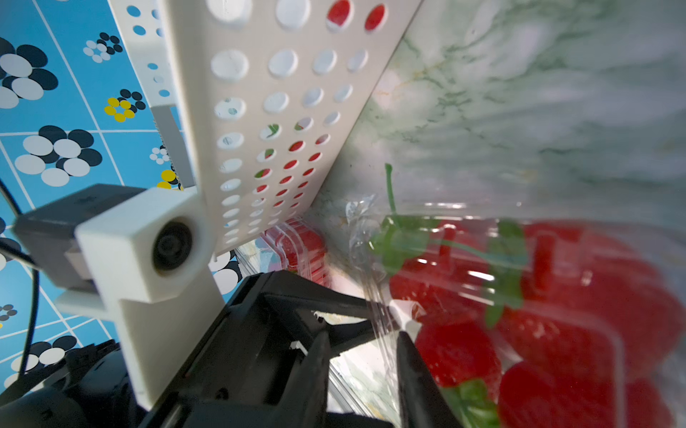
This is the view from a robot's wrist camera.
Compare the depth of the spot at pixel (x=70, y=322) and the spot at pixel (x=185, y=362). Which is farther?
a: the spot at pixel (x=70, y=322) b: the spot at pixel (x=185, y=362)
a

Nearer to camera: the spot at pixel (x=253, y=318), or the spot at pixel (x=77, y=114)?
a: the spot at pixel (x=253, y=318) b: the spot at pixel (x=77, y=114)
a

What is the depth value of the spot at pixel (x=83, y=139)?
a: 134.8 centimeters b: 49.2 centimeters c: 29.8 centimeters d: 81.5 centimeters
b

